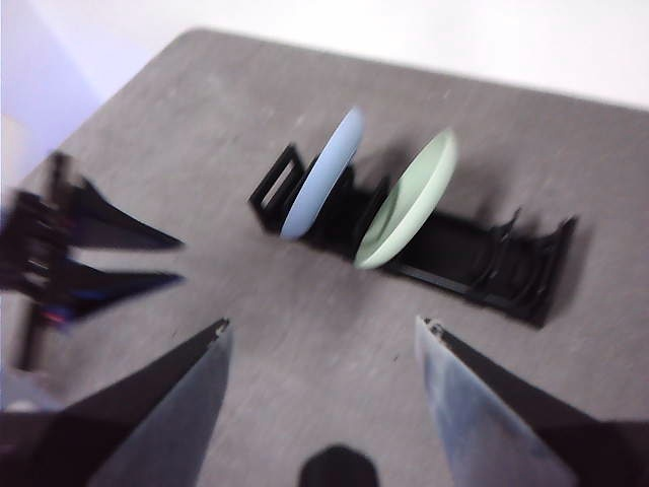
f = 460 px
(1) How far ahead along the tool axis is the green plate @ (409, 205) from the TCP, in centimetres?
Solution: 37.8 centimetres
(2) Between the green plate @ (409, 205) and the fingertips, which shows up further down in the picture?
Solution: the fingertips
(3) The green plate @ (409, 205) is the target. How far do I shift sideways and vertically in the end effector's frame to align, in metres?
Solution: 0.084 metres right, 0.072 metres down
